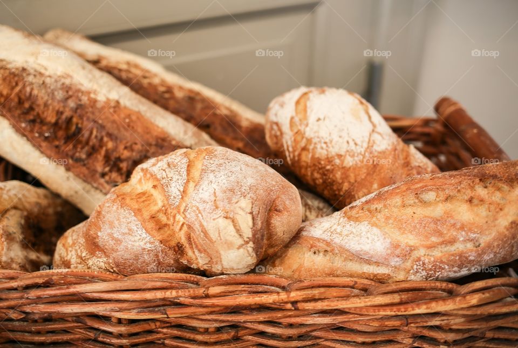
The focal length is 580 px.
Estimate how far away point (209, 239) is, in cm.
49.2
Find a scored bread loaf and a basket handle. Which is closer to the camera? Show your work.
Scored bread loaf: at (188, 218), depth ≈ 49.7 cm
Basket handle: at (469, 130), depth ≈ 69.0 cm
Compare the depths: 49.7 < 69.0
Closer to the camera: scored bread loaf
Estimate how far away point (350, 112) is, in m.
0.63
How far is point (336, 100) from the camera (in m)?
0.64
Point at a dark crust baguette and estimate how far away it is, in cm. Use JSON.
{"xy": [176, 94], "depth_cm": 69.7}
